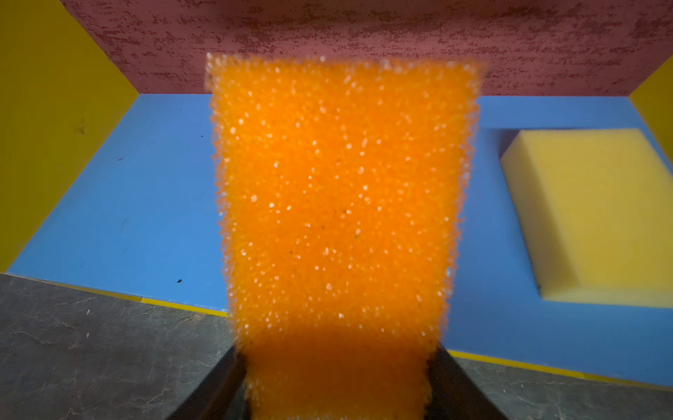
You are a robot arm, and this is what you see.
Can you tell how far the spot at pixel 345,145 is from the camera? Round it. 6 cm
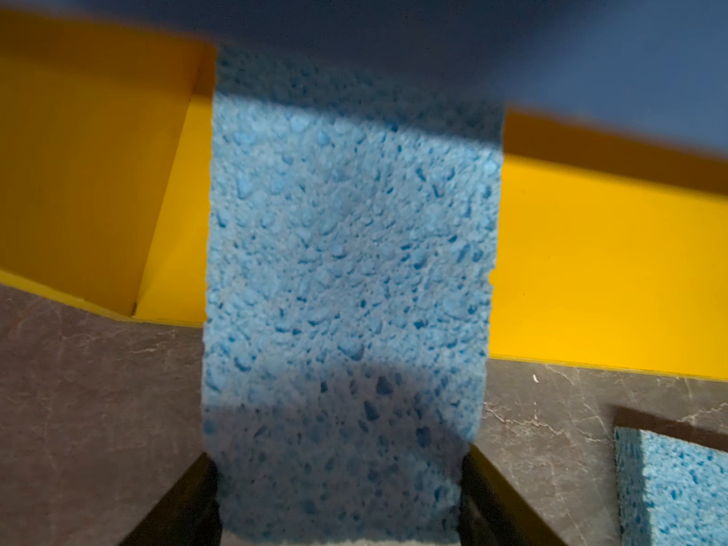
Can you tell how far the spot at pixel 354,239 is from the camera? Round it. 7 cm
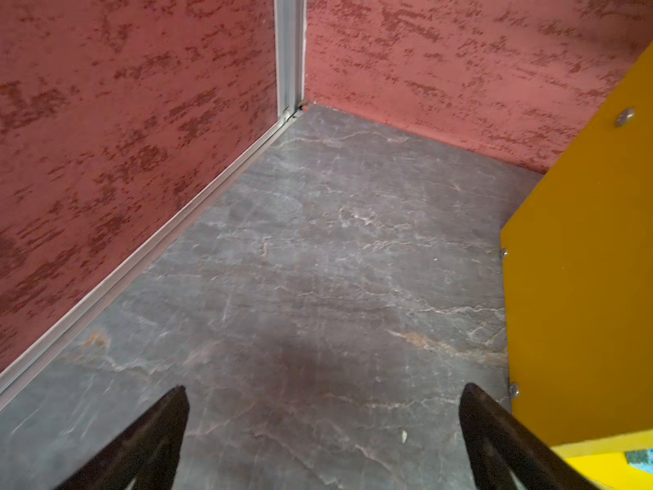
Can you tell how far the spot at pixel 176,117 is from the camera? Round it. 30 cm
